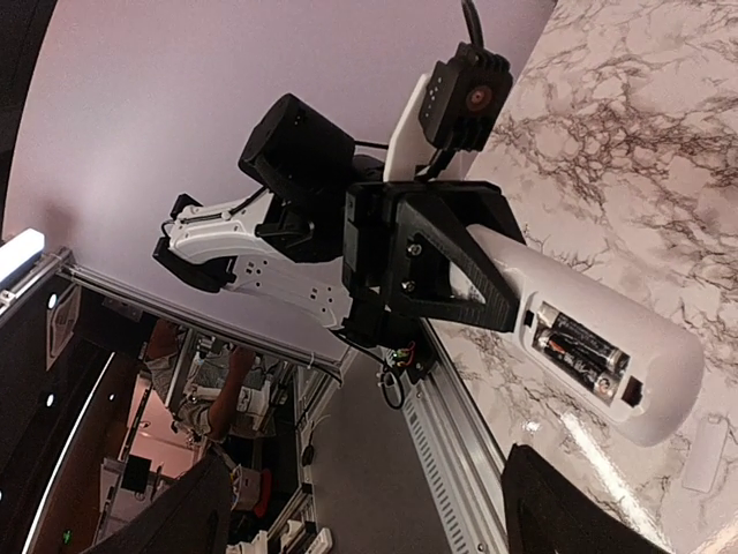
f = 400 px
What's the camera's distance to the spot at pixel (694, 383)? Measure in cm. Roughly is fine.
approx. 9cm
What's the camera's distance to the spot at pixel (414, 177)? Measure in cm. Roughly is fine.
approx. 23cm
What's the camera's distance to the spot at pixel (495, 287)? Measure in cm. Roughly is fine.
approx. 16cm
What's the camera's distance to the spot at pixel (107, 140)? Measure in cm. Roughly is fine.
approx. 66cm
What's the camera's distance to the spot at pixel (345, 274)? Measure in cm. Roughly is fine.
approx. 24cm
